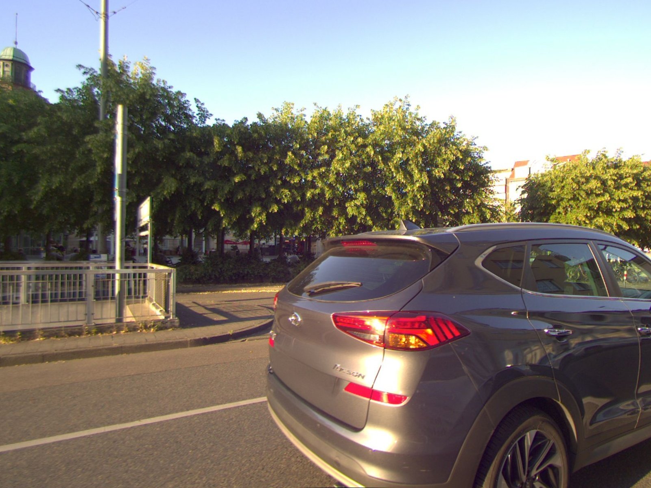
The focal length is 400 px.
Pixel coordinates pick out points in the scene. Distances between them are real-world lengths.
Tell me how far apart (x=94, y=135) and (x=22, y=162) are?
19.5 feet

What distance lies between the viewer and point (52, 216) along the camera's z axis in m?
15.2

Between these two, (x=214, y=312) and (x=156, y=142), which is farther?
(x=156, y=142)

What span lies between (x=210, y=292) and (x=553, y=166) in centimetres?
2001

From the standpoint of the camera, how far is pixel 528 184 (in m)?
23.1

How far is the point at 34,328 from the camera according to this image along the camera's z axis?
10.0 meters

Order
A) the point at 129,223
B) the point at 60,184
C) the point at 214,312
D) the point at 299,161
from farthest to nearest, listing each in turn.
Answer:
1. the point at 299,161
2. the point at 129,223
3. the point at 60,184
4. the point at 214,312

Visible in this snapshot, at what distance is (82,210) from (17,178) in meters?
4.33

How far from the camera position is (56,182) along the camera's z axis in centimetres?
1453

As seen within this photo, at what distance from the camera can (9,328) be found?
979 cm

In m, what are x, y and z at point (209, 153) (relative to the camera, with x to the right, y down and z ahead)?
(-4.53, -3.42, 16.04)

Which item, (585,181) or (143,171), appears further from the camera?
(585,181)

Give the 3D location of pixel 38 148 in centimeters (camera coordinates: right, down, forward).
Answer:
(-991, -318, 1446)

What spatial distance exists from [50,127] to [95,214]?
3.51 m

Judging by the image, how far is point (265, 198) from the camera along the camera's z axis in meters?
16.5

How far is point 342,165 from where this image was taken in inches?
649

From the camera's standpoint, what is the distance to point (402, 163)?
17.4m

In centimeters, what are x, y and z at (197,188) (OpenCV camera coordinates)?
(-505, -208, 1614)

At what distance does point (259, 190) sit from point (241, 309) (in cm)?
750

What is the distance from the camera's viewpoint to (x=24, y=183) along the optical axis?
48.9 ft

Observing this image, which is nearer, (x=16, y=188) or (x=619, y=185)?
(x=16, y=188)

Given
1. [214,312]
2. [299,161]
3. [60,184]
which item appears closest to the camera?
[214,312]

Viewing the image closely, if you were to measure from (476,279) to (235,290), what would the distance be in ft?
43.2
